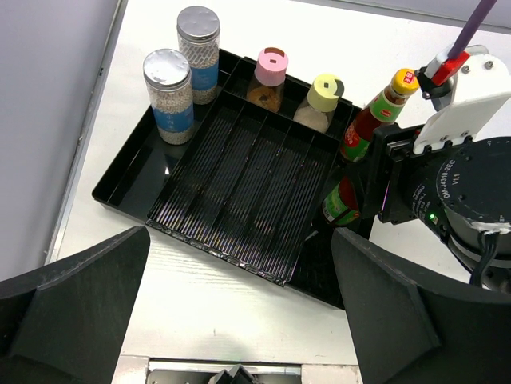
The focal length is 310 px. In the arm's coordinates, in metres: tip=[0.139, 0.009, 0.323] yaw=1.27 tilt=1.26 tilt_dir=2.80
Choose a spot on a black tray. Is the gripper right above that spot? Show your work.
Black tray: pixel (240, 196)
Going straight down, the gripper lands at: (223, 290)
Offset right in the picture ~ 0.021 m
Offset up in the picture ~ 0.138 m
Picture right, in the arm's axes = (cos(yaw), sin(yaw)) = (cos(1.27), sin(1.27)) = (0.296, 0.955)
Picture up, in the arm's axes = (-sin(yaw), cos(yaw)) = (-0.955, 0.296)
Move = offset right * picture right + offset up * picture up = 0.021 * (0.296, 0.955) + 0.138 * (-0.955, 0.296) = (-0.126, 0.061) m
Target = tip + move = (0.139, 0.009) + (-0.126, 0.061) = (0.013, 0.070) m
Distance to move = sqrt((-0.126)**2 + 0.061**2) = 0.140 m
Lined up (within 0.02 m)? 0.140 >= 0.02, so no
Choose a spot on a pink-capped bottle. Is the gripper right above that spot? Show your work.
Pink-capped bottle: pixel (265, 92)
Going straight down, the gripper lands at: (223, 290)
Offset right in the picture ~ 0.053 m
Offset up in the picture ~ 0.298 m
Picture right, in the arm's axes = (cos(yaw), sin(yaw)) = (cos(1.27), sin(1.27)) = (0.296, 0.955)
Picture up, in the arm's axes = (-sin(yaw), cos(yaw)) = (-0.955, 0.296)
Move = offset right * picture right + offset up * picture up = 0.053 * (0.296, 0.955) + 0.298 * (-0.955, 0.296) = (-0.269, 0.139) m
Target = tip + move = (0.139, 0.009) + (-0.269, 0.139) = (-0.130, 0.148) m
Distance to move = sqrt((-0.269)**2 + 0.139**2) = 0.303 m
Lined up (within 0.02 m)? 0.303 >= 0.02, so no
